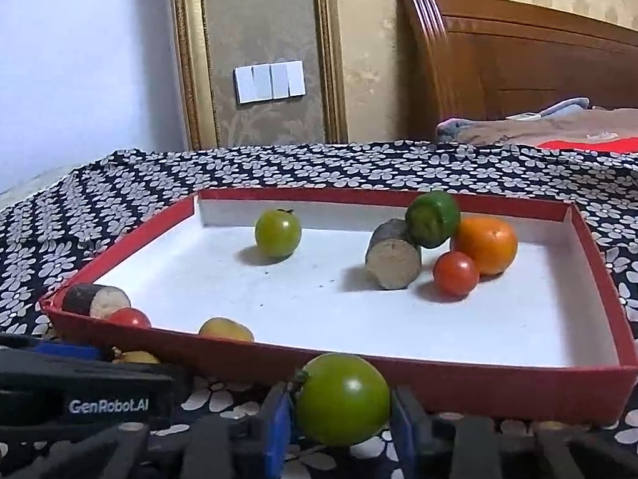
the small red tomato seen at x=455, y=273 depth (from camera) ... 27 cm
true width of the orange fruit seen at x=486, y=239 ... 4 cm
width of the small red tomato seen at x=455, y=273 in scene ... 3 cm
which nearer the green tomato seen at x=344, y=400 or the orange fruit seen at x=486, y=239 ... the green tomato
